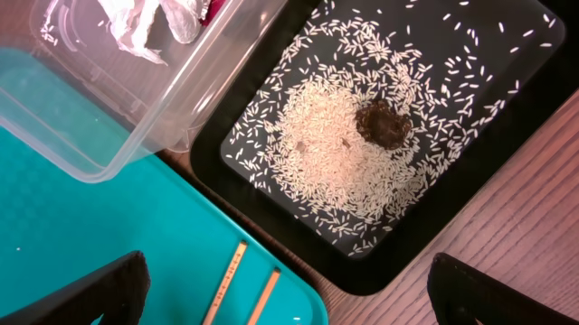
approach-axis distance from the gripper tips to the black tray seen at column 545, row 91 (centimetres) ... 14
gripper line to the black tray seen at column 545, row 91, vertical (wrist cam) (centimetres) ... up: 3
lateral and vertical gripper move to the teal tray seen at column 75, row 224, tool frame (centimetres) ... left: 22, down: 11
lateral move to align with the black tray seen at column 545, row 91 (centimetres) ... right: 19
